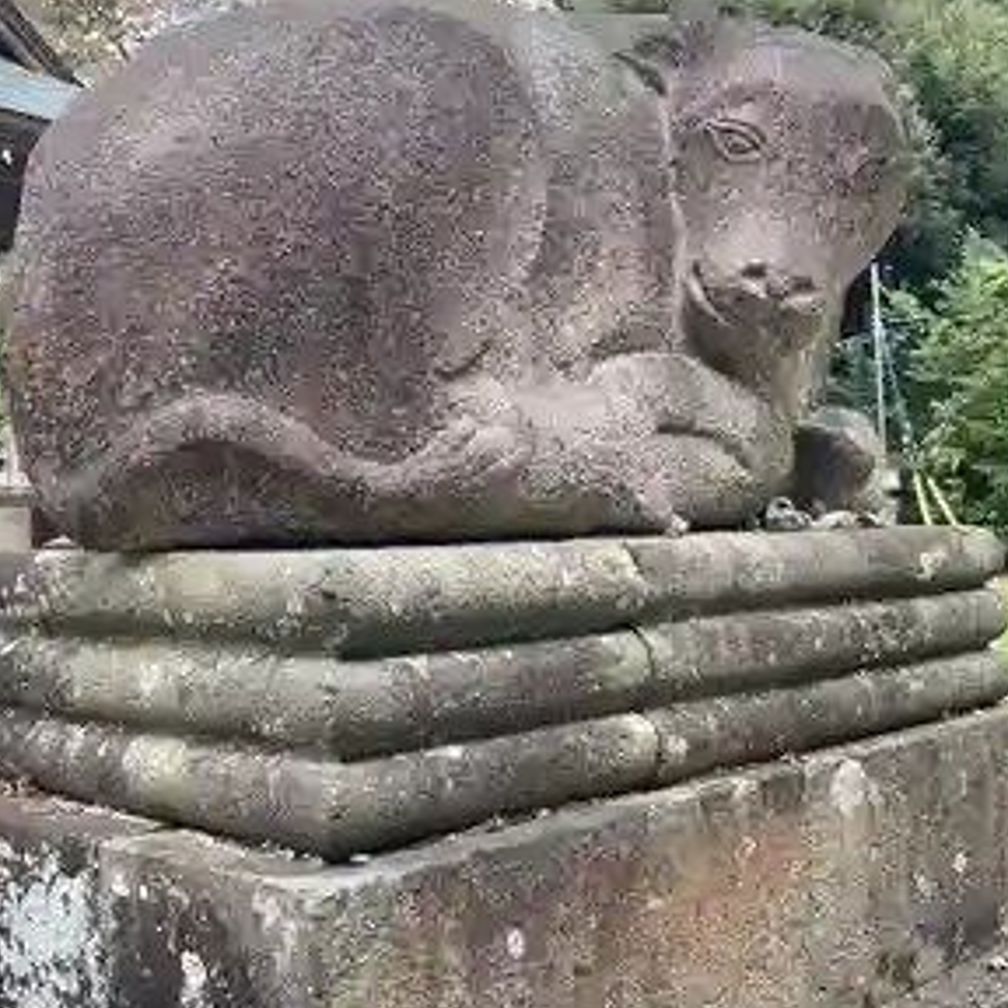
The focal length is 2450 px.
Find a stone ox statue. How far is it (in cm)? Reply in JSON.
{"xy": [439, 274], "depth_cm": 236.1}
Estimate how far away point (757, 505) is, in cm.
265.1
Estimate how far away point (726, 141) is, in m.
2.601
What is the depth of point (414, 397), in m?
2.331
